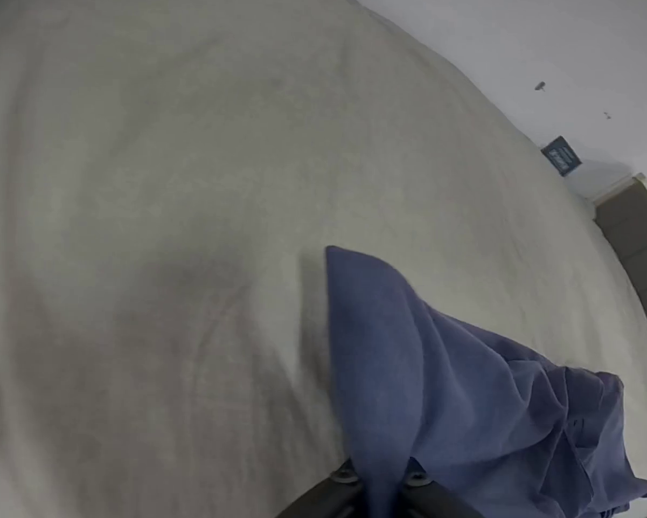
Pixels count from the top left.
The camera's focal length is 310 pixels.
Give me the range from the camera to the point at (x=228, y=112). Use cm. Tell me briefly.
I'd estimate 18.9cm.
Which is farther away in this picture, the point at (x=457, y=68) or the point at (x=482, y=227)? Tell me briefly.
Looks like the point at (x=457, y=68).
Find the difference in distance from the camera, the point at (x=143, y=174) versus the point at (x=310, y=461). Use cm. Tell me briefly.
The point at (x=143, y=174) sits 3.3cm further back.
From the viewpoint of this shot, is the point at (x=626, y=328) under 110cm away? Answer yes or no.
yes
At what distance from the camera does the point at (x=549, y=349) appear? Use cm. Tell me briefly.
Roughly 24.1cm from the viewpoint.
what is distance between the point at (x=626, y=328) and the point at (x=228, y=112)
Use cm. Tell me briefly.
Around 86.5cm, point to point.
